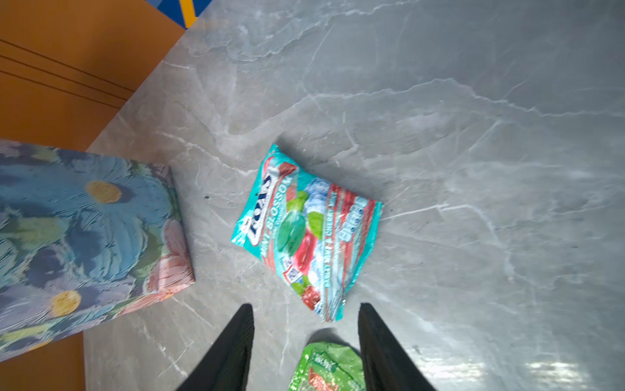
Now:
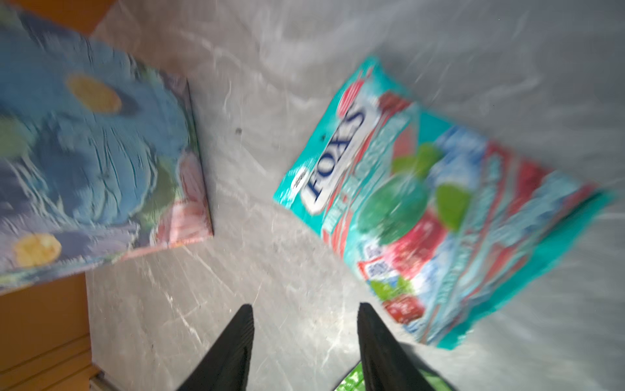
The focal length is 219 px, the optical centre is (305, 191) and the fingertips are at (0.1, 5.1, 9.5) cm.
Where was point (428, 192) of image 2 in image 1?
[305, 218]
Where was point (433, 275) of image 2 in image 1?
[317, 269]
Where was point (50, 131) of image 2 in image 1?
[77, 221]
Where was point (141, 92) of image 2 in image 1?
[135, 183]
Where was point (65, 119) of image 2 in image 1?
[85, 212]
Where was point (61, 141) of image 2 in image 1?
[83, 226]
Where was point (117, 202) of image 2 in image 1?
[118, 262]
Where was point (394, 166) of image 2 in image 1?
[287, 207]
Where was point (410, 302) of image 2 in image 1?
[311, 291]
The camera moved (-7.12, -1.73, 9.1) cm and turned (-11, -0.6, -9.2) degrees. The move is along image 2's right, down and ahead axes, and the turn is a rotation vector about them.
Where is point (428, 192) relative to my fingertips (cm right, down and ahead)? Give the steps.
Same point in image 1: (305, 218)
Lens distortion: small
With the camera's turn undone = (305, 218) rotated by (11, 0.6, 9.2) degrees = (306, 176)
Shift in x = 306 - 428 = -122 px
Pixels from centre = 306 - 305 = 1 px
Depth = (focal length · move right - pixels from centre · move ahead) / shift = (219 · (-7.12) - 1 · 9.1) / (-122) = (-1559.28 - 9.1) / (-122) = -1568.38 / (-122) = 12.9 cm
Right of the camera = (x - centre x) · depth / focal length = (428 - 305) · 12.9 / 219 = 7.2 cm
Down from the camera = (y - centre y) · depth / focal length = (192 - 191) · 12.9 / 219 = 0.1 cm
Offset = (right, down, depth) - fingertips = (7.2, 0.1, 12.9) - (0.1, 5.1, 9.5) = (7.1, -5.0, 3.4) cm
Between the fingers? no
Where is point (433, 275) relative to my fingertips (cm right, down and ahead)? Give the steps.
Same point in image 1: (317, 269)
Lens distortion: small
With the camera's turn undone = (317, 269) rotated by (11, 0.6, 9.2) degrees = (310, 225)
Shift in x = 310 - 433 = -123 px
Pixels from centre = 310 - 305 = 5 px
Depth = (focal length · move right - pixels from centre · move ahead) / shift = (219 · (-7.12) - 5 · 9.1) / (-123) = (-1559.28 - 45.5) / (-123) = -1604.78 / (-123) = 13.0 cm
Right of the camera ≈ 7.6 cm
Down from the camera ≈ 4.7 cm
Offset = (right, down, depth) - fingertips = (7.6, 4.7, 13.0) - (0.1, 5.1, 9.5) = (7.5, -0.4, 3.5) cm
Between the fingers? no
